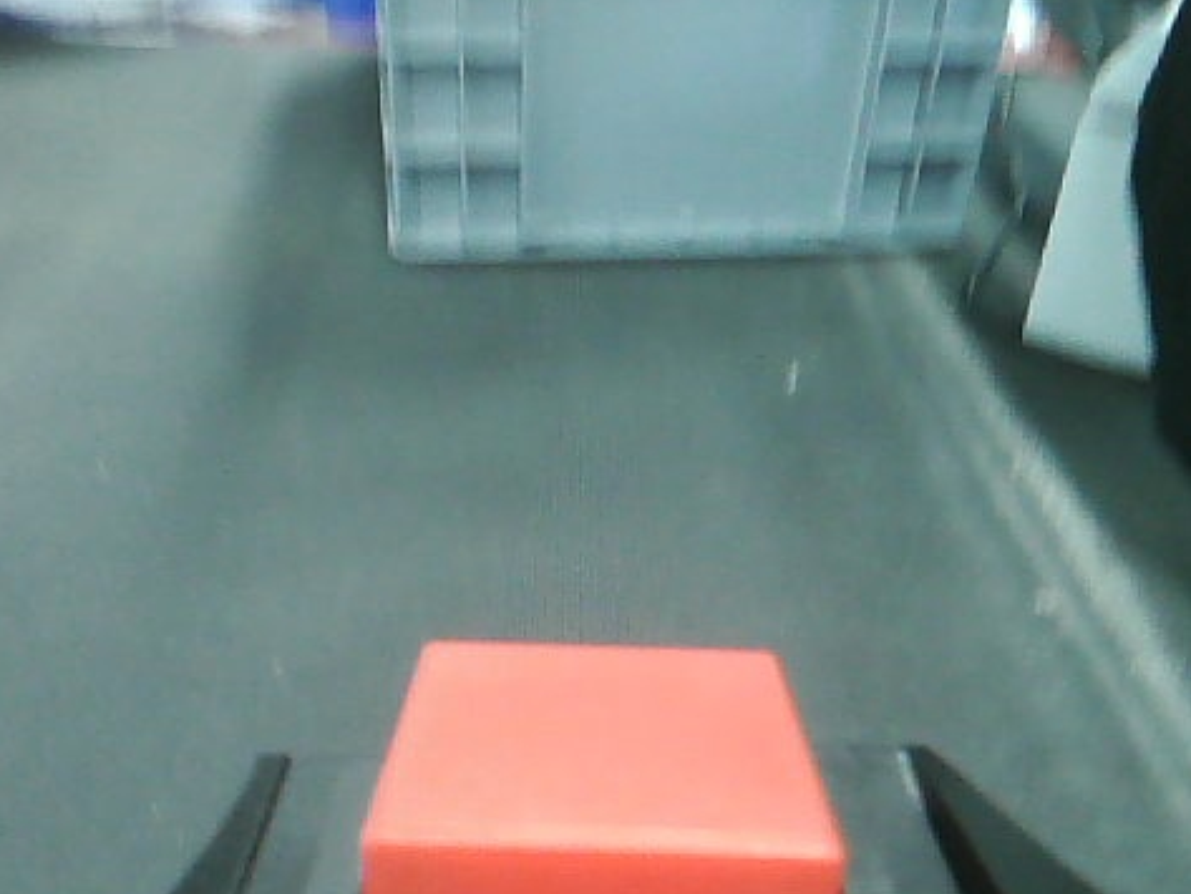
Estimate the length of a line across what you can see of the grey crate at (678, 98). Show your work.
True size: about 37.7 cm
Edge pixels: (381, 98), (993, 98)
Size in pixels = 993 - 381 = 612 px
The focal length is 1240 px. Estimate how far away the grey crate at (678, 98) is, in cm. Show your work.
Distance = focal length * true size / size in pixels = 1240 * 37.7 / 612 = 76.4 cm
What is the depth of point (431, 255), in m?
0.805
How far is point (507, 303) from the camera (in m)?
0.752
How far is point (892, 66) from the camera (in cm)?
76.8
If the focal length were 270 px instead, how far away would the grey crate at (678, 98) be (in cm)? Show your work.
Distance = focal length * true size / size in pixels = 270 * 37.7 / 612 = 16.6 cm
